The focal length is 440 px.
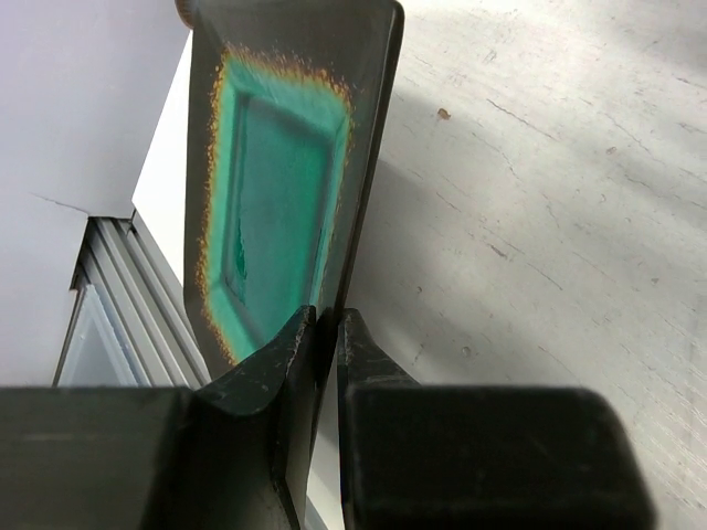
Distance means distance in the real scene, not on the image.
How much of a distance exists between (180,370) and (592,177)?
0.32 m

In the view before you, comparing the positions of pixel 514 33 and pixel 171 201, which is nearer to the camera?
pixel 514 33

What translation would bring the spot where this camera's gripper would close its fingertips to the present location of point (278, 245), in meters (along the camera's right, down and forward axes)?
(-0.024, -0.027, 0.040)

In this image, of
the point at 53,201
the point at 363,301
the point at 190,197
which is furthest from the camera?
the point at 53,201

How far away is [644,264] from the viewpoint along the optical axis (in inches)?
5.68

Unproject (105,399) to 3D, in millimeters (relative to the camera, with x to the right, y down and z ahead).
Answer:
(-19, 10, 34)

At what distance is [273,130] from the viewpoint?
18.4 cm

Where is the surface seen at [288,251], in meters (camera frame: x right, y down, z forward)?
(-0.024, -0.008, 0.183)

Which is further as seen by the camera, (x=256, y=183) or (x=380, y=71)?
(x=256, y=183)

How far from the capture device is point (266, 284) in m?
0.20

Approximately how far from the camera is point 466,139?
0.615 feet

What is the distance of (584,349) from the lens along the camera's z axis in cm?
15.5

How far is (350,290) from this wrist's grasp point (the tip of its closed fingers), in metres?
0.08

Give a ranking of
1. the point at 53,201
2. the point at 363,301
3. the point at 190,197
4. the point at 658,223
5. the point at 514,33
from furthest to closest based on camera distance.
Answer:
1. the point at 53,201
2. the point at 190,197
3. the point at 363,301
4. the point at 514,33
5. the point at 658,223

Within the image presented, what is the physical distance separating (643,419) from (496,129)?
12.0cm

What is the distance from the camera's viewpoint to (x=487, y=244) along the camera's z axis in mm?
180

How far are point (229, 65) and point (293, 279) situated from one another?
107mm

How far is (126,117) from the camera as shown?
1.328 feet

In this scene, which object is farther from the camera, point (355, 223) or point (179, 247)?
point (179, 247)

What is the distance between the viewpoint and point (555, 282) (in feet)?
0.53

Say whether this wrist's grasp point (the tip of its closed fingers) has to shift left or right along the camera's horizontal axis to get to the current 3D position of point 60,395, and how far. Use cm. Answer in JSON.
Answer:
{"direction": "left", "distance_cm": 1.7}

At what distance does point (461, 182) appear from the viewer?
189 mm

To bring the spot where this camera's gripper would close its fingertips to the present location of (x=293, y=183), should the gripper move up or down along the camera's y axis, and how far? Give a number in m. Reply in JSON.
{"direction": "up", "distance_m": 0.051}

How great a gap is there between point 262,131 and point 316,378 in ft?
0.39

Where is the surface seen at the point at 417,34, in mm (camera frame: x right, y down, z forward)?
(34, -112, 205)

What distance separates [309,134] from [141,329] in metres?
0.31

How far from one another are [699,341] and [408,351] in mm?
109
